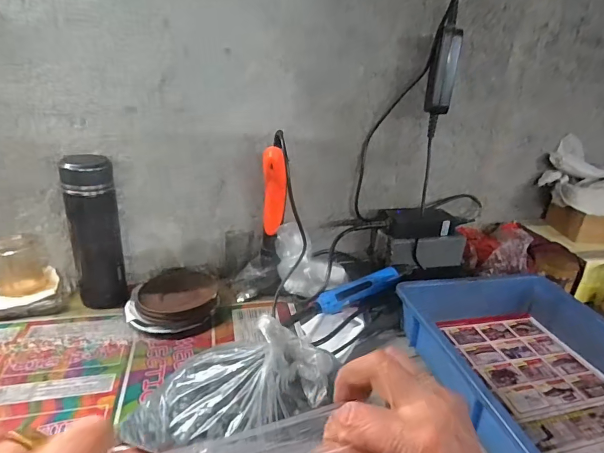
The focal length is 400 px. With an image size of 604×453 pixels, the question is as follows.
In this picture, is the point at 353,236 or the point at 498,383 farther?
the point at 353,236

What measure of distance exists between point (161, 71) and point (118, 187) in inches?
7.53

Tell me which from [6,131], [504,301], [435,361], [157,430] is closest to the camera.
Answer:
[157,430]

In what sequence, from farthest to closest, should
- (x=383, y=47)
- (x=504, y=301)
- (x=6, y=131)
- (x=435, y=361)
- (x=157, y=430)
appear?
(x=504, y=301), (x=383, y=47), (x=6, y=131), (x=435, y=361), (x=157, y=430)

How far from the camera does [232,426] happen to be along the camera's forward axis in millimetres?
377

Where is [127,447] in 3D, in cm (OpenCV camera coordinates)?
(-17.7, 22.7, 42.5)

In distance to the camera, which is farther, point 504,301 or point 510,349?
point 504,301

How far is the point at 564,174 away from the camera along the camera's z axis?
829 mm

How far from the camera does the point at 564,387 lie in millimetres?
529

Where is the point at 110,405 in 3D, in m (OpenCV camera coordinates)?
(-0.218, 0.205, 0.476)

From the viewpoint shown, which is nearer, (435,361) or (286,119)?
(435,361)

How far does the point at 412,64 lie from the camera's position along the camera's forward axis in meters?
0.675

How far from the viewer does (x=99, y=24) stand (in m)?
0.561

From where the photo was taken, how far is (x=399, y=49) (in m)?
0.668

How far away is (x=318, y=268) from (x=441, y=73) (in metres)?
0.370

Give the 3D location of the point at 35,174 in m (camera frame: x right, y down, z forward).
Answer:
(-0.387, -0.077, 0.618)

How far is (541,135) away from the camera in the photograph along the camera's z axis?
0.825 meters

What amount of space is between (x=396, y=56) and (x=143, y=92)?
0.409 m

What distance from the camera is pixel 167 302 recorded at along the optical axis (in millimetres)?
625

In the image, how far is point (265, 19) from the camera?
1.951 ft

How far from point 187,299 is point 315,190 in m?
0.286

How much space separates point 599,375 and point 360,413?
54.0cm

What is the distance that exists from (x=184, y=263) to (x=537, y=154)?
0.772 m
